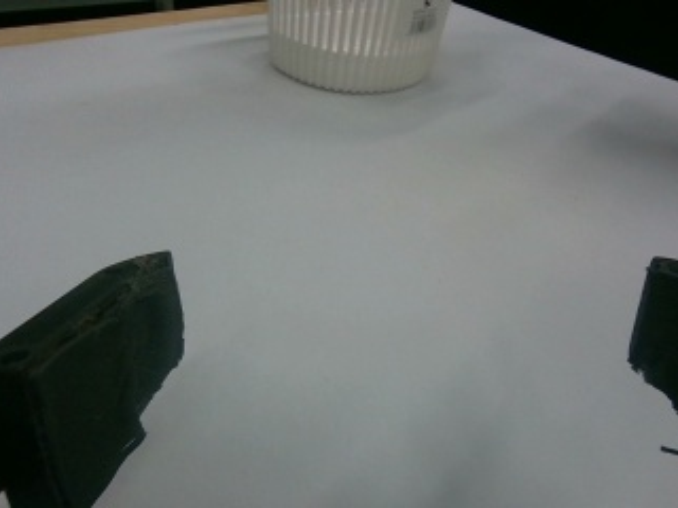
Guess how far the spot at pixel <138, 68> is from the lens. Use mm. Roughly is fine. Don't use digits.
three hundred forty-eight millimetres
Depth reading at the spot at pixel <592, 106>? Use mm. Roughly is fine. Don't use digits.
four hundred eleven millimetres
depth from camera for the spot at pixel <34, 236>
Use mm. Roughly is fine. Don't use digits.
two hundred six millimetres
Tell me the distance between the spot at pixel <153, 178> and the spot at pixel <24, 339>. Use mm. Roughly is fine. Don't use digits.
two hundred two millimetres
Tell which is farther away: the spot at pixel <562, 415> or the spot at pixel <153, 178>.
the spot at pixel <153, 178>
Tell me how far into the scene the spot at pixel <24, 339> sits, measured from the camera. Use mm. Roughly is fine. Don't use digits.
sixty-one millimetres
